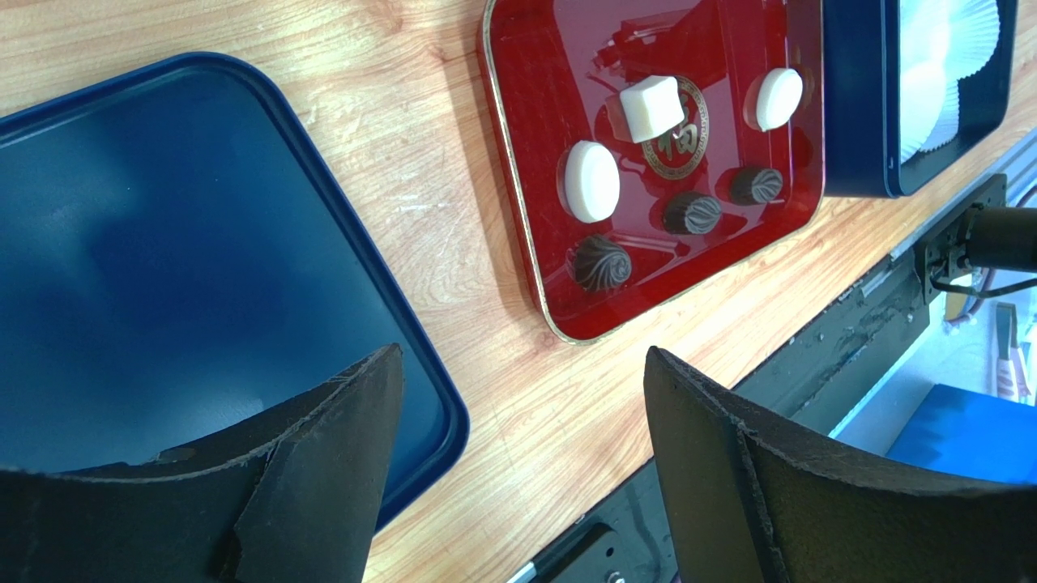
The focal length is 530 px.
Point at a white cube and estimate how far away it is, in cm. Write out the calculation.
Location: (650, 106)
Edges: (644, 78), (661, 134)
Size in pixels = sqrt((661 - 644)^2 + (134 - 78)^2) = 59 px
Real size: about 2.9 cm
Distance = focal length * real size / size in pixels = 530 * 2.9 / 59 = 26.1 cm
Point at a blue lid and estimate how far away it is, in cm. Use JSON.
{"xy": [146, 268], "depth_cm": 17.1}
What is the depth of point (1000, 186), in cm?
57.7
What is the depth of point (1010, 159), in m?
0.600
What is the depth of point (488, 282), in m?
0.246
